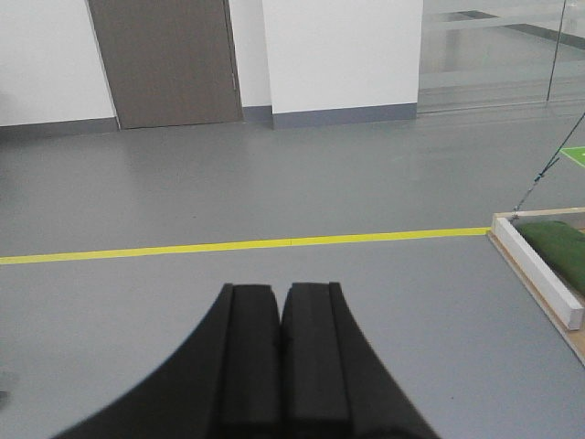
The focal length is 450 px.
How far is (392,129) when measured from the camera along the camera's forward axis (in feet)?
9.075

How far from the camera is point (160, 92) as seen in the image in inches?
123.02

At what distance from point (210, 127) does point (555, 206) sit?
6.961ft

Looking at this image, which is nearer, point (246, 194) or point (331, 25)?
point (246, 194)

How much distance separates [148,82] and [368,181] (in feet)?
5.829

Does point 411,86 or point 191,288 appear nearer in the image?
point 191,288

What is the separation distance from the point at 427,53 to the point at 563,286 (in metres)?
1.911

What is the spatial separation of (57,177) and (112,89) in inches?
34.07

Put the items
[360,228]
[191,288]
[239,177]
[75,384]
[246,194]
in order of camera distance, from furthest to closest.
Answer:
1. [239,177]
2. [246,194]
3. [360,228]
4. [191,288]
5. [75,384]

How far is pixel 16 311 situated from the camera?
151.7cm

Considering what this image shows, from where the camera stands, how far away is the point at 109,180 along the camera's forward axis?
2452mm

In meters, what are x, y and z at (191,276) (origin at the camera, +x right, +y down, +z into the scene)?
(-0.322, 0.275, 1.603)

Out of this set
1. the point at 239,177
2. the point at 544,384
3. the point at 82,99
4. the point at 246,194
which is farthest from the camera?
the point at 82,99

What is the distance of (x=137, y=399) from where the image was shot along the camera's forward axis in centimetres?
8.7

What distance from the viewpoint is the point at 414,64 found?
108.61 inches

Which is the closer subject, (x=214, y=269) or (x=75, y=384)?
(x=75, y=384)

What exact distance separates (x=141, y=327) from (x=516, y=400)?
3.412 feet

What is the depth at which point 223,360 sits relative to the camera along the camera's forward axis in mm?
102

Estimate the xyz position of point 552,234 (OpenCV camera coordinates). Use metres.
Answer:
(0.884, 0.115, 1.484)

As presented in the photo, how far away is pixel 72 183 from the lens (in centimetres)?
245.8

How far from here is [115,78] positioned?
3.087 m

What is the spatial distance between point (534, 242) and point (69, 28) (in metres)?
2.923

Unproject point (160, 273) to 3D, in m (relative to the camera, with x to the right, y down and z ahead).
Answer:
(-0.443, 0.268, 1.644)
